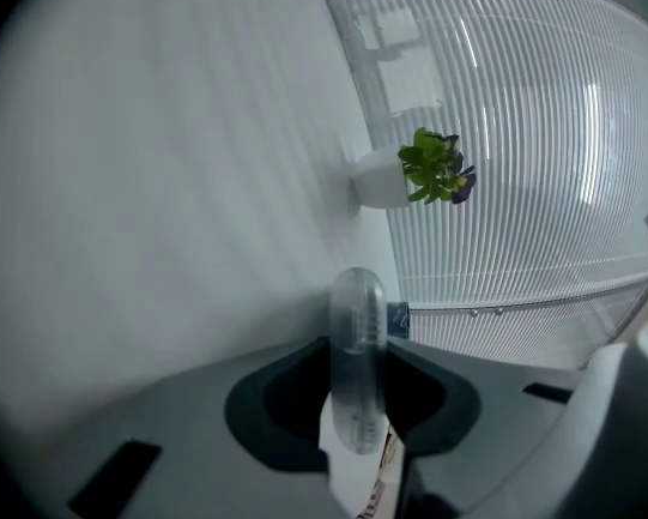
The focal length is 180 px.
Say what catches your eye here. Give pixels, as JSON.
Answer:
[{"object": "clear plastic bottle", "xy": [357, 303]}]

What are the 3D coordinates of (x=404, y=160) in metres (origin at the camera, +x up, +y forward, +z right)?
(0.109, 0.168, 0.085)

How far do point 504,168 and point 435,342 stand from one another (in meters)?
0.793

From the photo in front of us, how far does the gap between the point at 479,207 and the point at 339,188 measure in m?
0.415

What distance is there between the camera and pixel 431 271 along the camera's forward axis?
0.521 meters

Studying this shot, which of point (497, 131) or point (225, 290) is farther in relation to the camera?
point (497, 131)

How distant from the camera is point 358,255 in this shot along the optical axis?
228 mm

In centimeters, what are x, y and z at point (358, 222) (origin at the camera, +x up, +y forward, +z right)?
(5.0, 23.6, 4.6)

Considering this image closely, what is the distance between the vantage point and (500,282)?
1.434ft

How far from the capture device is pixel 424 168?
0.170 m

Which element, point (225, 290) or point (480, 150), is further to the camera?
point (480, 150)

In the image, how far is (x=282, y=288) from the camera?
0.343 ft

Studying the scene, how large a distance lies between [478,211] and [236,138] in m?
0.524

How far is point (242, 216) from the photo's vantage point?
0.271 ft

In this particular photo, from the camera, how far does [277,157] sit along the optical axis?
102 millimetres

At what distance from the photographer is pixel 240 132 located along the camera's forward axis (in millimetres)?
77

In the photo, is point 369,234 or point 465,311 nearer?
point 369,234

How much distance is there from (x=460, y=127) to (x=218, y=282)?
1.590 ft
